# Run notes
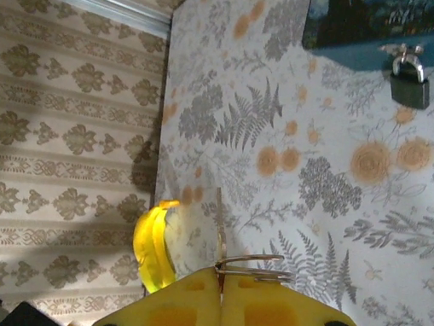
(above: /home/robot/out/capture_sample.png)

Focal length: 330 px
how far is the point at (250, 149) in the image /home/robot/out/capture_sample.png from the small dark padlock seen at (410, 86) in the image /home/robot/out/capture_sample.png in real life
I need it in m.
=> I get 0.237 m.
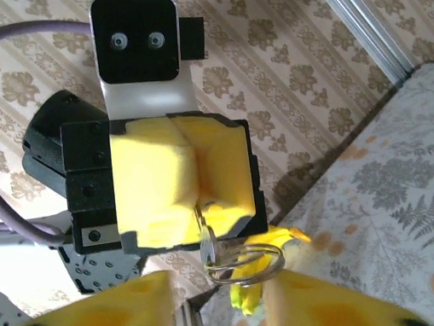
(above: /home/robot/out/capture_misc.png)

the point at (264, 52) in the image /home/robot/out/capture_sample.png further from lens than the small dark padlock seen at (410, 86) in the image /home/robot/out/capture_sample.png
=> Yes.
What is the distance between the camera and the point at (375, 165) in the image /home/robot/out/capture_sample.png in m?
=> It's about 0.317 m away.
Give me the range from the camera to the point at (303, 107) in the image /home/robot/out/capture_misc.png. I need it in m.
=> It's 0.758 m away.
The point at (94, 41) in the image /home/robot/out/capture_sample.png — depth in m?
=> The camera is 0.762 m from the point at (94, 41) in the image /home/robot/out/capture_sample.png.
